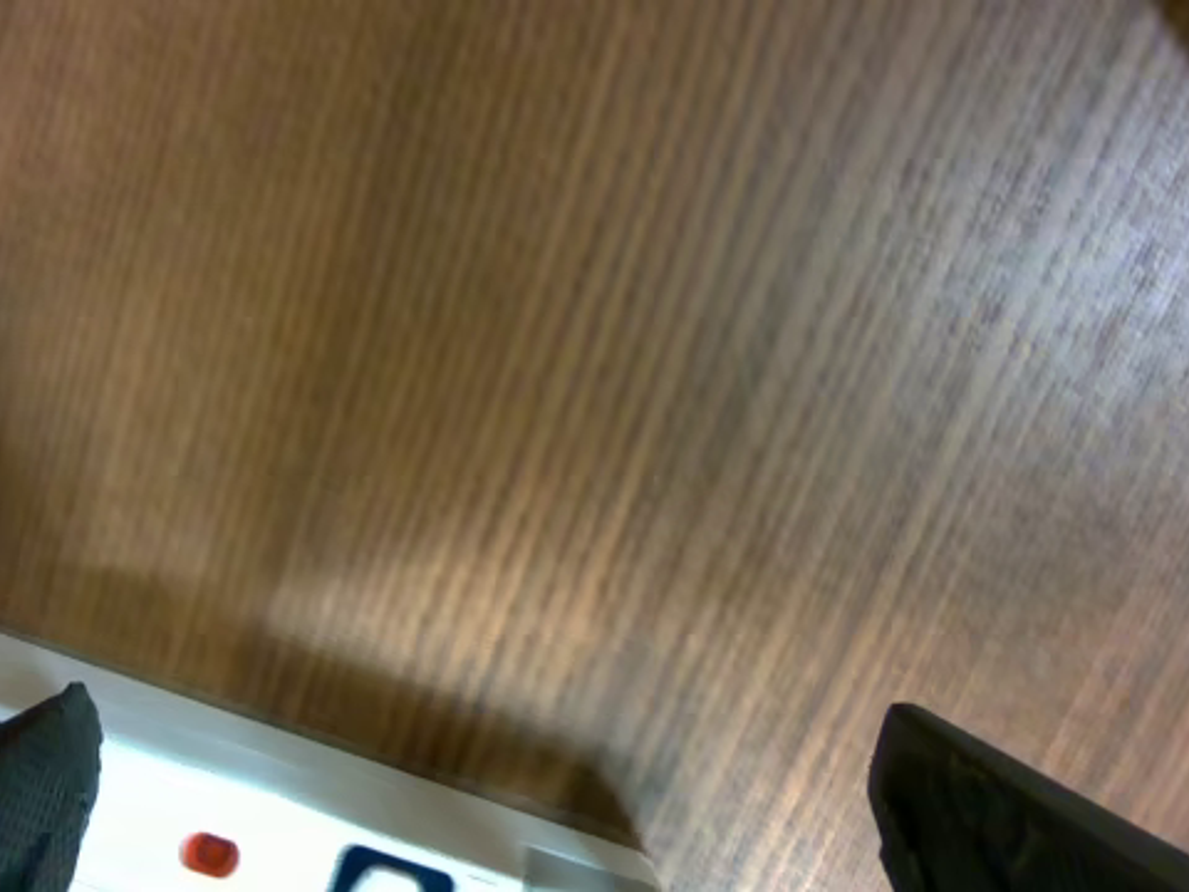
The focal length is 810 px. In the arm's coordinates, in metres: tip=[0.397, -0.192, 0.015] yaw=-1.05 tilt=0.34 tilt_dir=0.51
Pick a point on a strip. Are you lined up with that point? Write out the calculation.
Strip: at (278, 799)
Where the gripper would land: (487, 663)
Error right in the picture ~ -0.026 m
Error up in the picture ~ -0.011 m
Picture right, in the arm's axes = (cos(yaw), sin(yaw)) = (cos(-1.05), sin(-1.05)) = (0.498, -0.867)
Picture up, in the arm's axes = (-sin(yaw), cos(yaw)) = (0.867, 0.498)
Move = error right * picture right + error up * picture up = -0.026 * (0.498, -0.867) + (-0.011) * (0.867, 0.498) = (-0.022, 0.017) m
Goal = tip + move = (0.397, -0.192) + (-0.022, 0.017) = (0.375, -0.175) m
Length of the move = sqrt((-0.022)**2 + 0.017**2) = 0.028 m
Lined up (within 0.02 m)? 0.028 >= 0.02, so no
